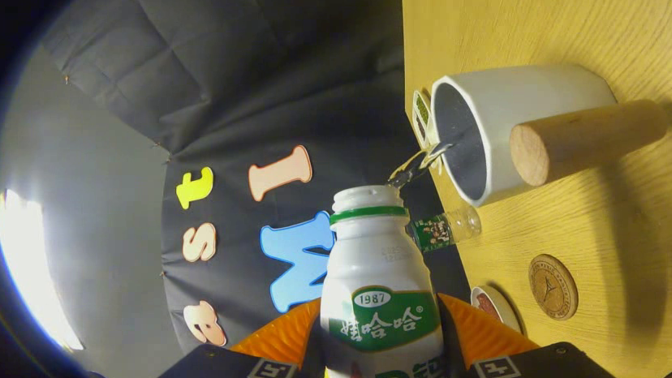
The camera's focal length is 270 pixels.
[request] If I'm looking through this camera, how far away is the surface at column 200, row 71, in inches? Number only.
[reply] 31.9
[request] If I'm looking through this camera, how far away is the white cup at column 510, row 109, in inches? Number only.
[reply] 3.1
[request] If I'm looking through this camera, how far away is the round brown coaster at column 552, row 285, in inches? Number only.
[reply] 7.2
[request] If I'm looking through this camera, how far away is the wooden handle at column 583, row 138, in inches? Number only.
[reply] 1.8
[request] If I'm looking through this camera, how far away is the surface at column 367, row 110, in inches? Number only.
[reply] 40.7
[request] If I'm looking through this camera, how far away is the white bottle at column 382, row 312, in inches? Number only.
[reply] 3.5
[request] Find the distance between the surface at column 364, row 301 and the camera. [inches] Number only.
[reply] 3.7
[request] Is the surface at column 376, row 85 or the surface at column 320, row 276 the nearer one?
[reply] surface at column 320, row 276
